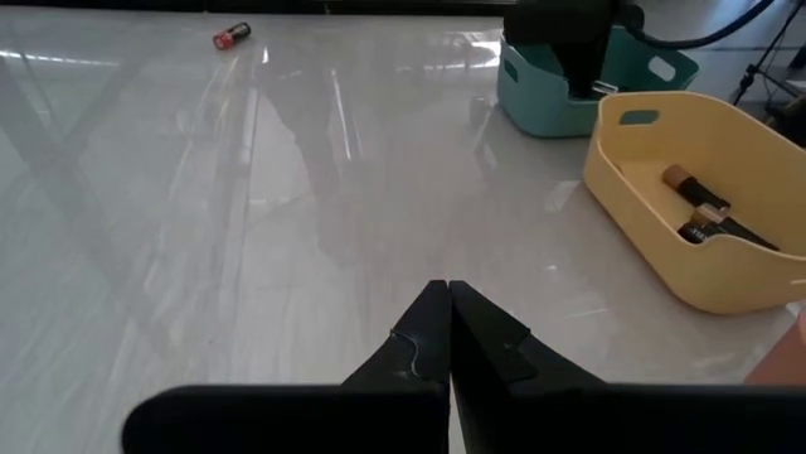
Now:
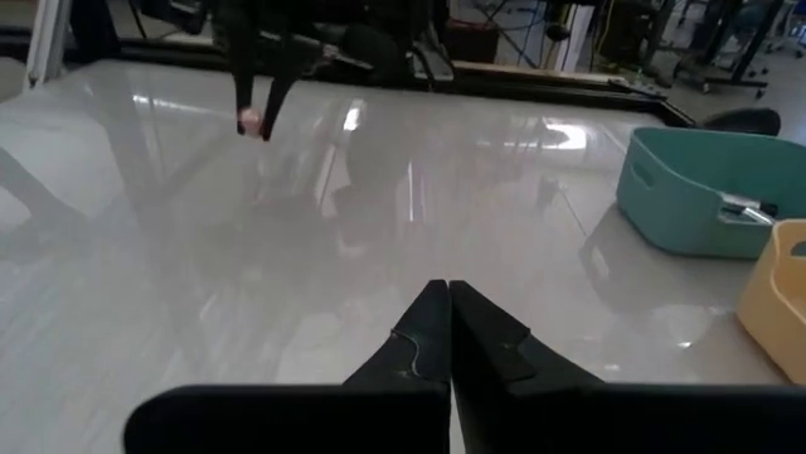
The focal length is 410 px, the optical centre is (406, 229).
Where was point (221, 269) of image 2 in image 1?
[136, 209]
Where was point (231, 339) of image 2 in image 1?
[156, 264]
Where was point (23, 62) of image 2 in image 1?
out of view
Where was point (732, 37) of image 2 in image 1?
out of view
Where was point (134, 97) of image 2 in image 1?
[3, 54]
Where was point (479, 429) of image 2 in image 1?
on the gripper
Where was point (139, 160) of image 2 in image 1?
[29, 122]
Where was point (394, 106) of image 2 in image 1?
[291, 35]
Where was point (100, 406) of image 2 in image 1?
[47, 332]
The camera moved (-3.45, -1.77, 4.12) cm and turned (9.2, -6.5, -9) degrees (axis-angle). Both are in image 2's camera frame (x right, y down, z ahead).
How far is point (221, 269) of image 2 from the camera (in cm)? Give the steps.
Match in image 1: (136, 209)
Lens distortion: small
Corrected for the turn = (136, 209) rotated by (-9.2, 6.5, 9) degrees = (200, 238)
Shift in y = 238 - 269 = -31 px
Pixels from centre = 238 - 229 = 9 px
Depth = (focal length * move down - pixels from centre * move ahead) / shift = (410 * (-1.77) - 9 * 4.12) / (-31) = (-725.7 - 37.08) / (-31) = -762.78 / (-31) = 24.6 cm
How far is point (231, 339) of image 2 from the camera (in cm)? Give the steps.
Match in image 1: (156, 264)
Lens distortion: small
Corrected for the turn = (156, 264) rotated by (-9.2, 6.5, 9) degrees = (205, 293)
Shift in y = 293 - 339 = -46 px
Pixels from centre = 293 - 229 = 64 px
Depth = (focal length * move down - pixels from centre * move ahead) / shift = (410 * (-1.77) - 64 * 4.12) / (-46) = (-725.7 - 263.68) / (-46) = -989.38 / (-46) = 21.5 cm
